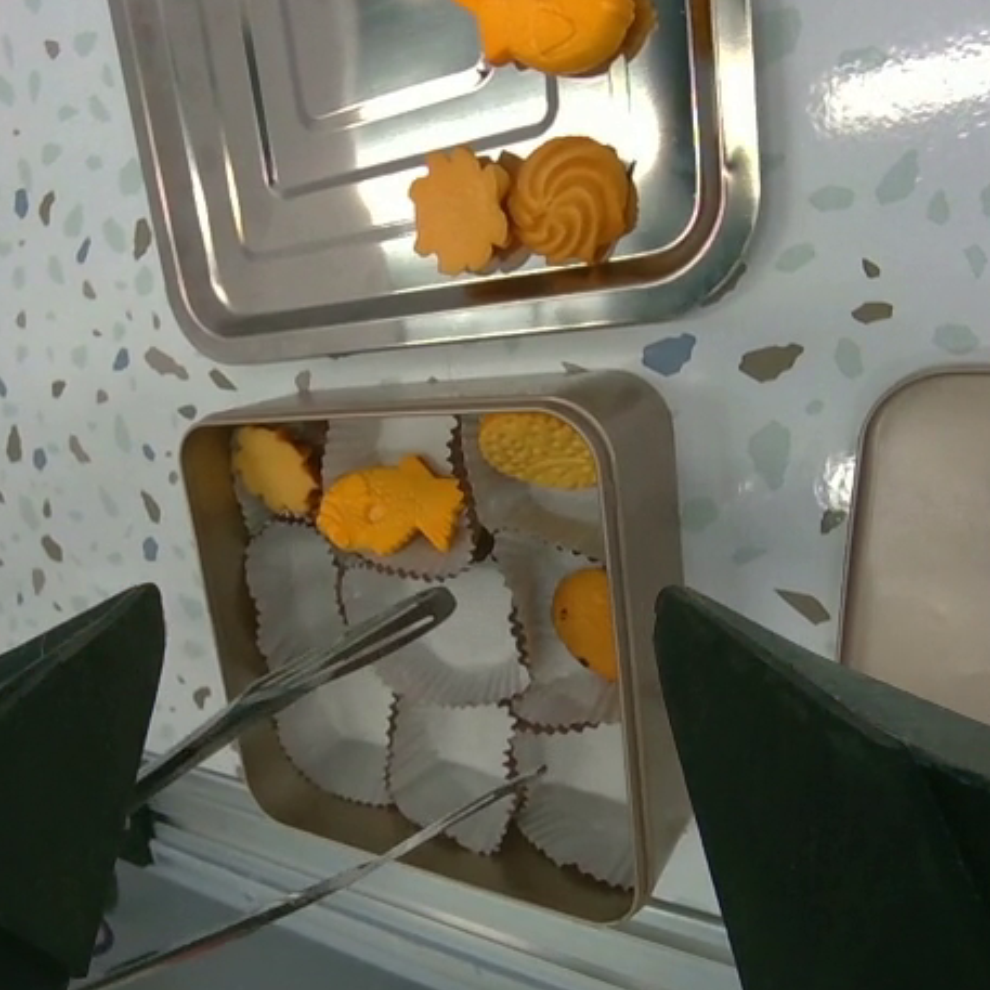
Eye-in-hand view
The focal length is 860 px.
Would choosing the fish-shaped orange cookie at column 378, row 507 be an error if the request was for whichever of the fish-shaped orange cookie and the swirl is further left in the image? no
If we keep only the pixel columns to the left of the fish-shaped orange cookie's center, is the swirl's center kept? no
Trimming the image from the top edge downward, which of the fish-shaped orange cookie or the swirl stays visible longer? the fish-shaped orange cookie
